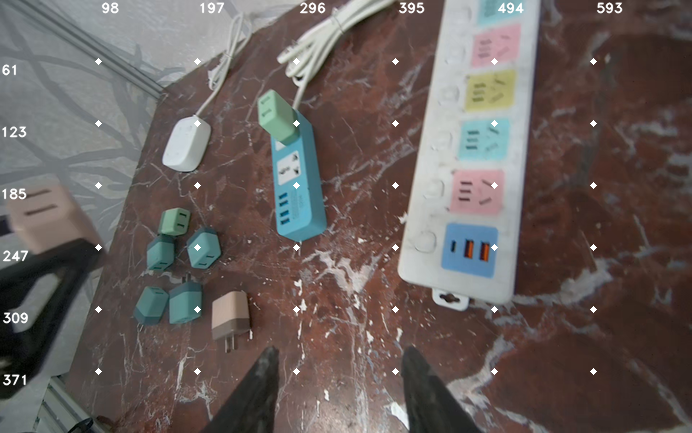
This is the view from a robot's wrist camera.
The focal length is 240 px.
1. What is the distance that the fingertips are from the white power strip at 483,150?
18.4cm
